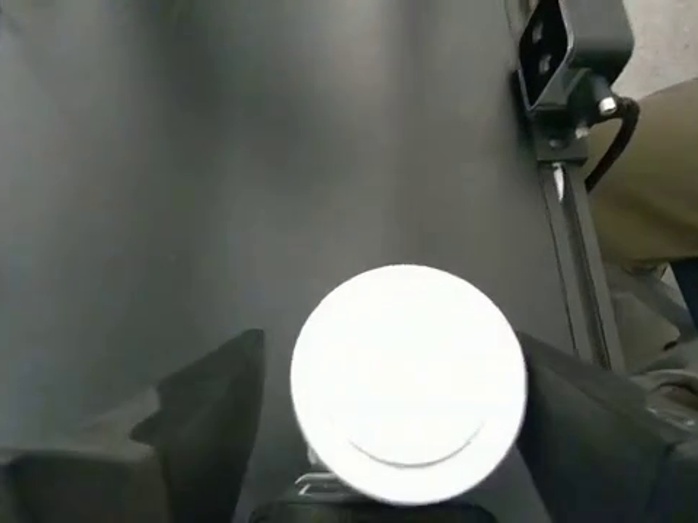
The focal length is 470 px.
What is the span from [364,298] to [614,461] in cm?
4.8

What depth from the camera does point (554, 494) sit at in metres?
0.083

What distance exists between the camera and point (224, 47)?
256mm

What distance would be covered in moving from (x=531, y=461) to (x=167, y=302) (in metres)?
0.165

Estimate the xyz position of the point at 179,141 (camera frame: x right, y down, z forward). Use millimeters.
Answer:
(-86, -61, 236)

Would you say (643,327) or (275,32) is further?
(643,327)

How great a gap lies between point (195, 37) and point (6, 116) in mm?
109

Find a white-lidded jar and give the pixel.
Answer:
(407, 381)

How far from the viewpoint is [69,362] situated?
0.199 metres

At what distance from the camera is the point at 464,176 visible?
225 mm

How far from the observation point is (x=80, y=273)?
212 millimetres

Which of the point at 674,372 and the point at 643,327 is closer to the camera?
the point at 674,372

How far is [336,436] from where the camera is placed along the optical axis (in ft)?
0.273

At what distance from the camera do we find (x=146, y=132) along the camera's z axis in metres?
0.238

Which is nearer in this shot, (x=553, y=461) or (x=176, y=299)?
(x=553, y=461)

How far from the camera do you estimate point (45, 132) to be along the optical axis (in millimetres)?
240

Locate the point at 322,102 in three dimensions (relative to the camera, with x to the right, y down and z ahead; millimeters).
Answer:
(-14, -82, 242)

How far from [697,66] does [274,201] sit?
1.364 m
